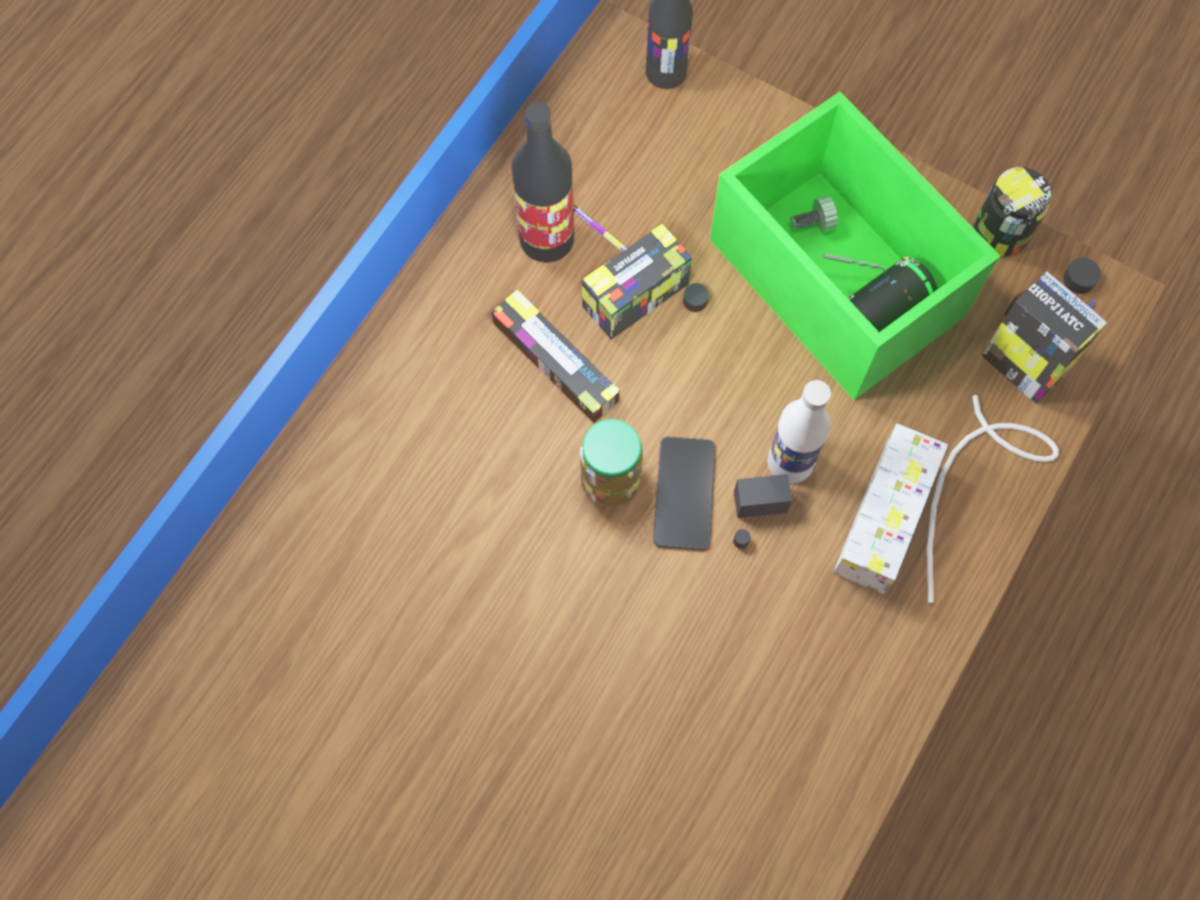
Q: Roughly how long would you say the phone is?
Options: 0.30 m | 0.63 m | 0.15 m
A: 0.15 m
Q: will need to grip the phone, how wide is it
Options: 0.07 m | 0.15 m
A: 0.07 m
Q: Between the box @ [890, 509] and the phone @ [684, 493], how far is it?
Options: 0.15 m | 0.26 m | 0.45 m | 0.78 m
A: 0.26 m
Q: For a 0.04 m opening, is the box @ [890, 509] narrow enough?
Options: Yes | No
A: No
